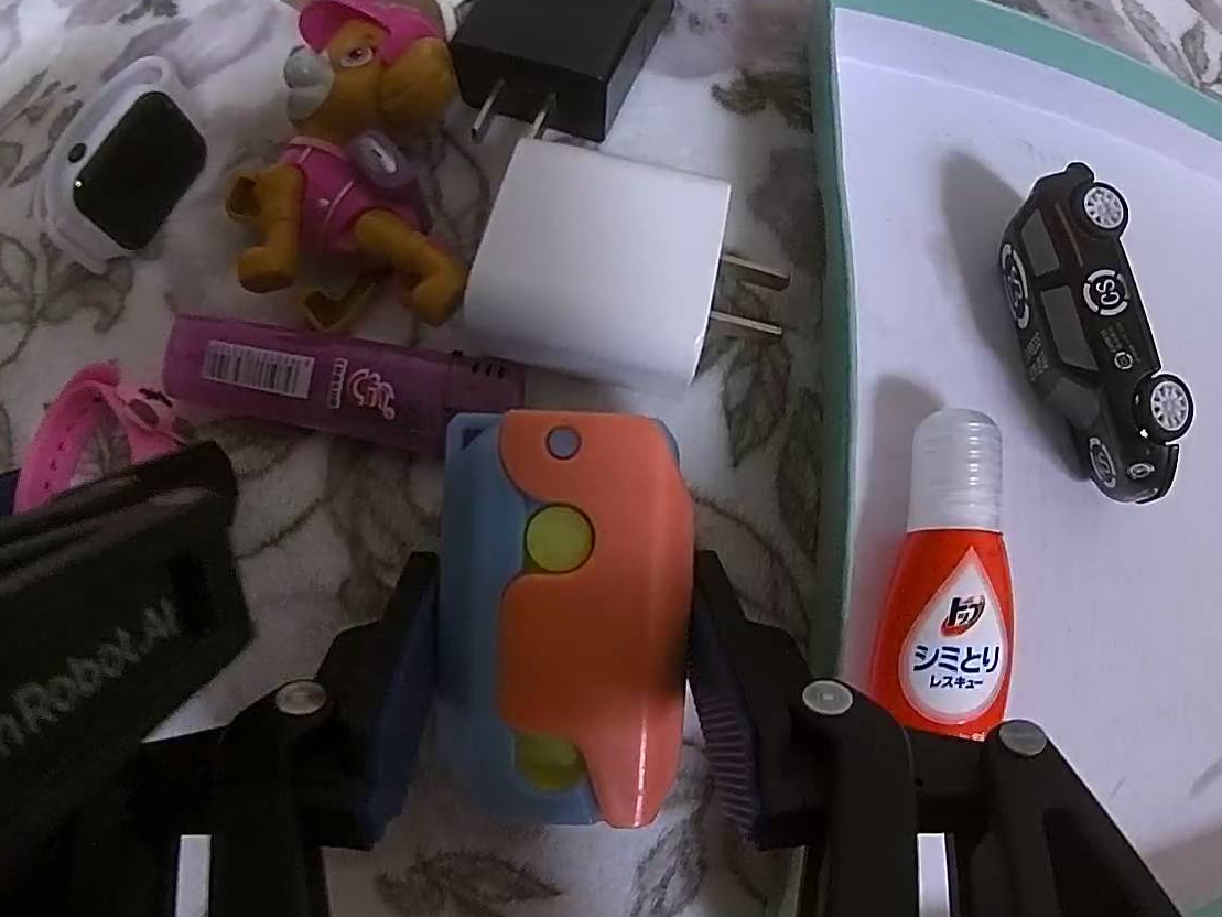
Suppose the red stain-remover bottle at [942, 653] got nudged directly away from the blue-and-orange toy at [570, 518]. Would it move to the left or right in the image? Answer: right
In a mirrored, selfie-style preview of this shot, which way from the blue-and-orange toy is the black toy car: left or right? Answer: left
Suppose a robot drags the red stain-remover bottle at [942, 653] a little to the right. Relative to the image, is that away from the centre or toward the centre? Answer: away from the centre
